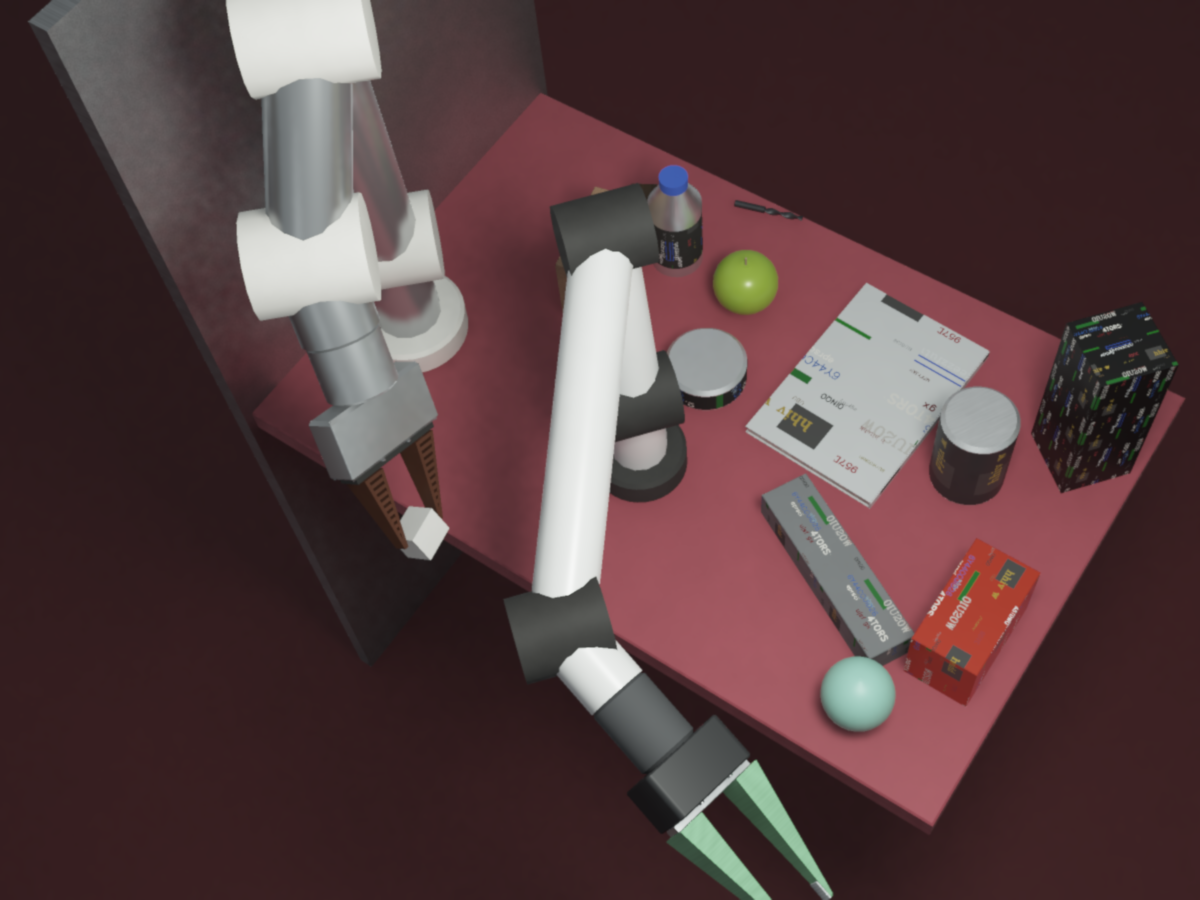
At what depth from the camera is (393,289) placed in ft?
5.193

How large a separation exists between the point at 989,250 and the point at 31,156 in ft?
5.484

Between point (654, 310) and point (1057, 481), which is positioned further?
point (654, 310)

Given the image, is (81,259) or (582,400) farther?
(81,259)

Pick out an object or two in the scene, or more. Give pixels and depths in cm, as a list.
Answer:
- book [867, 394]: 160.9 cm
- bottle [677, 223]: 163.5 cm

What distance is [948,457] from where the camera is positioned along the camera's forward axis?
4.891 feet

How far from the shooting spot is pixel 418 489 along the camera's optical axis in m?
1.414

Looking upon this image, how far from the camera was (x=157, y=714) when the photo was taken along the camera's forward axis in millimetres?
2232

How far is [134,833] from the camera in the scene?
214.6cm

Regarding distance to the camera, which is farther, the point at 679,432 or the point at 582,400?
the point at 679,432

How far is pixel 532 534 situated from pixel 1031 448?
0.508 m

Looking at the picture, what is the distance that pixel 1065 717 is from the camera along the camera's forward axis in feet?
7.002

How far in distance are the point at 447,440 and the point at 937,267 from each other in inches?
46.19

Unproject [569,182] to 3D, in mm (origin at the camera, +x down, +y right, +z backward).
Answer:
(-306, -35, -1794)

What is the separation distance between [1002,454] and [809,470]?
20.1 cm

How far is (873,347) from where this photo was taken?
1.637m

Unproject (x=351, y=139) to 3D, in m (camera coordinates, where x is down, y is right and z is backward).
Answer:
(-0.247, -0.198, -1.250)

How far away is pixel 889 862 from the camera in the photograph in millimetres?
2052
